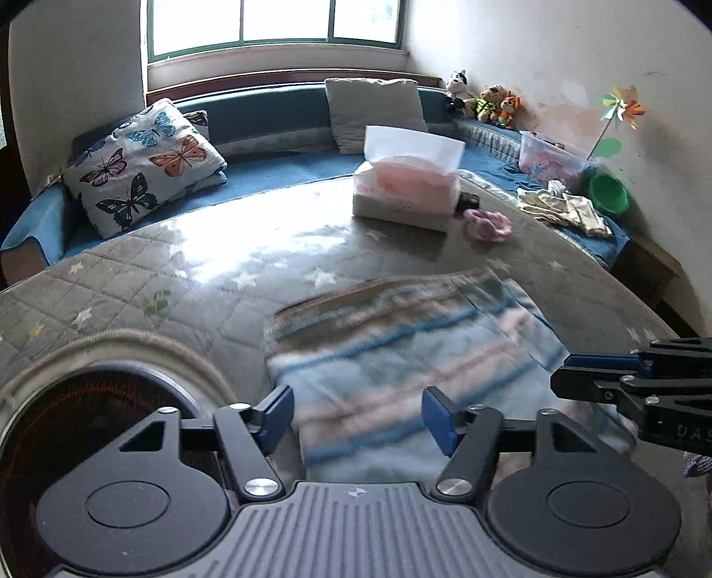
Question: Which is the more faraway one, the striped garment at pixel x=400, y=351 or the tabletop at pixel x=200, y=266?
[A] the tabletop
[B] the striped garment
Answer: A

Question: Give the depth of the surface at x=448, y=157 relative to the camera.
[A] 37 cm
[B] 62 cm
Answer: A

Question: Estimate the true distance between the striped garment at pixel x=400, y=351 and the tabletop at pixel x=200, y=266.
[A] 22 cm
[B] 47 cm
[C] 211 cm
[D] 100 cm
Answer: A

